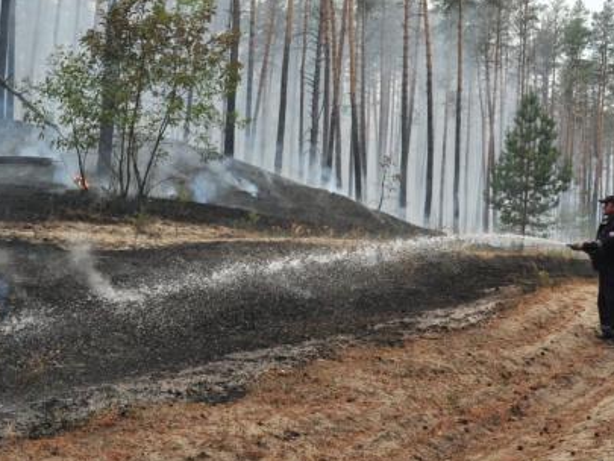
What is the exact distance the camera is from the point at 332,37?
31.5 meters

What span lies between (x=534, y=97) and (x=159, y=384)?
26697mm

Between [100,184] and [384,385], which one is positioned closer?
[384,385]

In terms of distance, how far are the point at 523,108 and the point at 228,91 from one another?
18.7m

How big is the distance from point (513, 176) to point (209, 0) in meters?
20.2

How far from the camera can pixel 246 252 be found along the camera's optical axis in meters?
14.7

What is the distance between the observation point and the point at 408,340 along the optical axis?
10.1 m

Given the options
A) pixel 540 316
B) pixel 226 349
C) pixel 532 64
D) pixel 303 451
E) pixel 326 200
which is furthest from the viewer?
pixel 532 64

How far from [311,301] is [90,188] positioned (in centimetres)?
950

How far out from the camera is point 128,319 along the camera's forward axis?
10.2 meters

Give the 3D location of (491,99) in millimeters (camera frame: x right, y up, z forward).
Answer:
(11089, 8102, 46714)

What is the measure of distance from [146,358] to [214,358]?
2.78 feet

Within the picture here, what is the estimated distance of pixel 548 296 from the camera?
14.1 meters

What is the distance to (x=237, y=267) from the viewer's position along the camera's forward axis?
532 inches

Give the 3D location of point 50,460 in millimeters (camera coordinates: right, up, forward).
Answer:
(-2048, -1840, 5649)

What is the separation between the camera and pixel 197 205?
2013 centimetres

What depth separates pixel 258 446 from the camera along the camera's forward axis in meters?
6.28

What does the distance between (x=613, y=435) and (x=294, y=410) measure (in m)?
2.67

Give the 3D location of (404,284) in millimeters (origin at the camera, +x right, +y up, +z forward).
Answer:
(1728, -980, 13970)

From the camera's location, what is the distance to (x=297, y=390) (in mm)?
7832

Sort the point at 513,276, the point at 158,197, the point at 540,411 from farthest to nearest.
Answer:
the point at 158,197
the point at 513,276
the point at 540,411

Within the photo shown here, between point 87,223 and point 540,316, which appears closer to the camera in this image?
point 540,316

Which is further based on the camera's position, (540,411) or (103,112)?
(103,112)
